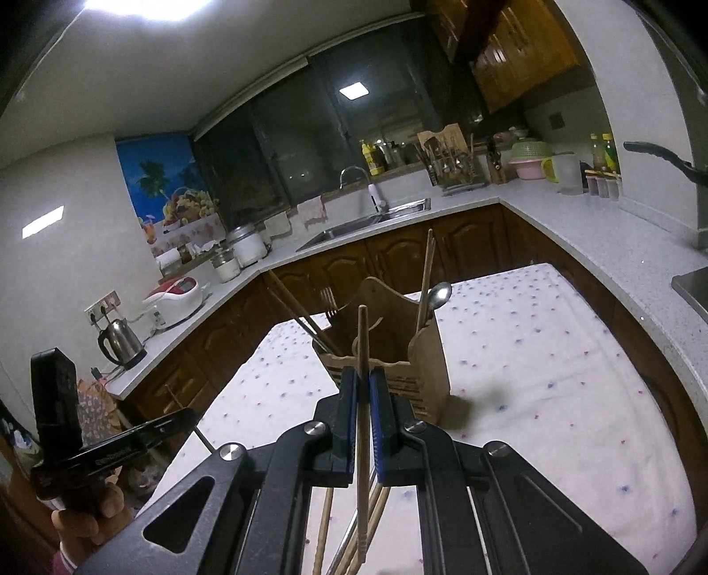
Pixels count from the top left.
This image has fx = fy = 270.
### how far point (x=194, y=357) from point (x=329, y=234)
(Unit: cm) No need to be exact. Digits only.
115

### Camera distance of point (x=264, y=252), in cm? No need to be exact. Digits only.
192

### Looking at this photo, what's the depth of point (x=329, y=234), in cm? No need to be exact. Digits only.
178

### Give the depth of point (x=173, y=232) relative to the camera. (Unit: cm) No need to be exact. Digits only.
169

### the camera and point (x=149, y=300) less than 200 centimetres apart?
Yes.

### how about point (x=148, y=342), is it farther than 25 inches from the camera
Yes.

